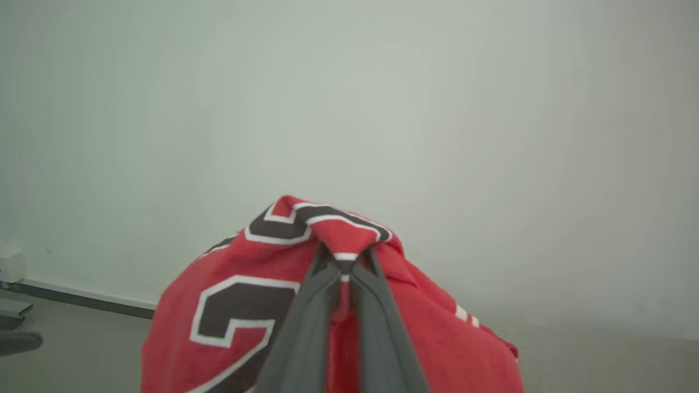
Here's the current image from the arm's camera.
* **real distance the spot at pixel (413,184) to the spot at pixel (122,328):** 911 mm.
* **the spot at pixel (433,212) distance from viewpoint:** 640 mm.
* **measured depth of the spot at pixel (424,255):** 675 mm.
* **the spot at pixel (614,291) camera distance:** 669 mm.
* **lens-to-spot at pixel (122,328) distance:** 752 mm.
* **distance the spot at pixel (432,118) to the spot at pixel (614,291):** 669 mm.
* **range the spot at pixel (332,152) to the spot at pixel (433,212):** 278 mm.
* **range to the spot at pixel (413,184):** 623 mm.
